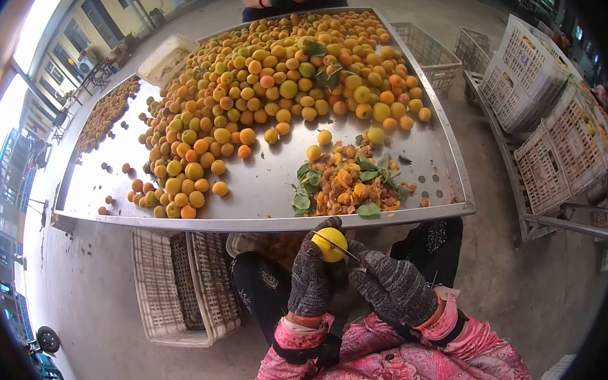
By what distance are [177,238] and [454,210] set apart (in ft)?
3.52

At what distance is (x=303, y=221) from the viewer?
0.41 metres

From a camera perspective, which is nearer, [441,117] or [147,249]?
[441,117]

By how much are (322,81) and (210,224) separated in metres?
0.46

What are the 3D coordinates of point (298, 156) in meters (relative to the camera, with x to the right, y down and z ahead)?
(-0.013, -0.084, 0.523)

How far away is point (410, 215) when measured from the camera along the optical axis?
37.5 cm

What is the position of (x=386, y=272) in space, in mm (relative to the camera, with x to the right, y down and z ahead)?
(96, 97, 220)

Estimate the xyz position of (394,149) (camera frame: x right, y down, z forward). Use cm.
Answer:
(22.9, -10.2, 49.1)

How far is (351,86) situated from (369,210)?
0.33 meters

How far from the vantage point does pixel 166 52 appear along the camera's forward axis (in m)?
0.78

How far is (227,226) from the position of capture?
420 millimetres

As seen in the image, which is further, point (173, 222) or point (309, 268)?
point (173, 222)

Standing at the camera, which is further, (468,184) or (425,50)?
(425,50)

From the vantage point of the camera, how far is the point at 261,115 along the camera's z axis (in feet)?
1.81

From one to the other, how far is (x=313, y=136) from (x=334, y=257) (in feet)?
1.18

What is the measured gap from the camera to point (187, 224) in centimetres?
42.8

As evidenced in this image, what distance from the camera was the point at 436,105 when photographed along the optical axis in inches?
17.79

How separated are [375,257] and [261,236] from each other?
1.994 feet

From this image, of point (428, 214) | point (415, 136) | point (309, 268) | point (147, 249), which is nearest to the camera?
point (309, 268)

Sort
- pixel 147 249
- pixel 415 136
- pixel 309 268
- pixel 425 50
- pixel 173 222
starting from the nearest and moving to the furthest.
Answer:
pixel 309 268
pixel 173 222
pixel 415 136
pixel 147 249
pixel 425 50

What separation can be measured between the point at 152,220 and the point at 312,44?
651 mm

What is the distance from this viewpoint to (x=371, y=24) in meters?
0.64

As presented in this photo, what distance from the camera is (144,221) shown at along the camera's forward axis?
0.46 meters
